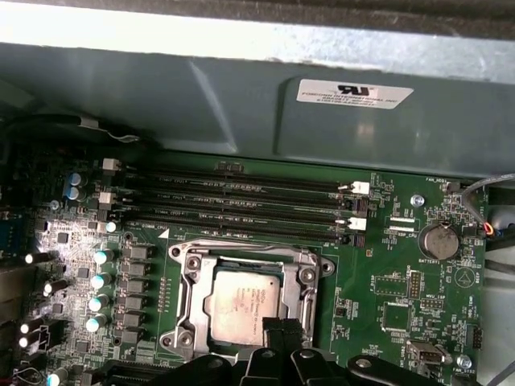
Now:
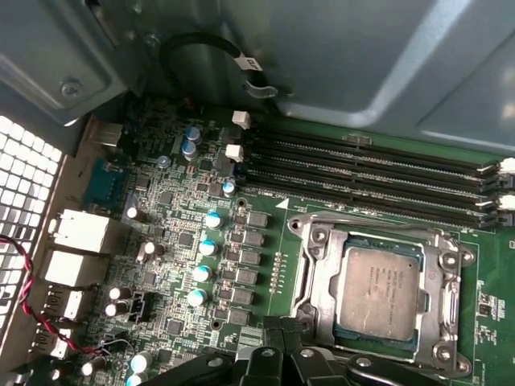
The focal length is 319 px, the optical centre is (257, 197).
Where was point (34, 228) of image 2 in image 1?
out of view
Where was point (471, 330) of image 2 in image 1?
[328, 329]
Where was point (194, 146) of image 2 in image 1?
[77, 191]
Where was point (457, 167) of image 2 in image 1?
[318, 188]
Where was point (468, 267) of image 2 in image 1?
[328, 277]
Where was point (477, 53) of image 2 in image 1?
[266, 124]
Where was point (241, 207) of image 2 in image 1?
[128, 241]
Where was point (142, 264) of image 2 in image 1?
[50, 296]
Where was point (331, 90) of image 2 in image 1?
[185, 133]
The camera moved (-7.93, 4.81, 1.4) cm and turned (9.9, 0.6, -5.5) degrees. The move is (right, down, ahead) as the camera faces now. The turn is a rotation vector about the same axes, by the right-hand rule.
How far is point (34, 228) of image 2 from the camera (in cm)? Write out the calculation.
In image 1: out of view, so can't triangulate
Depth by eye ≈ 14.0 cm
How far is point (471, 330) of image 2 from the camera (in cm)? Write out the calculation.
In image 1: (328, 329)
Lens distortion: small
Without the rotation = (328, 329) rotated by (-9.9, -0.6, 5.5) degrees = (314, 406)
Shift in x = 314 - 471 = -157 px
Pixels from centre = 314 - 257 = 57 px
Depth = (focal length * move right - pixels from centre * move ahead) / shift = (319 * (-7.93) - 57 * 1.4) / (-157) = (-2529.67 - 79.8) / (-157) = -2609.47 / (-157) = 16.6 cm
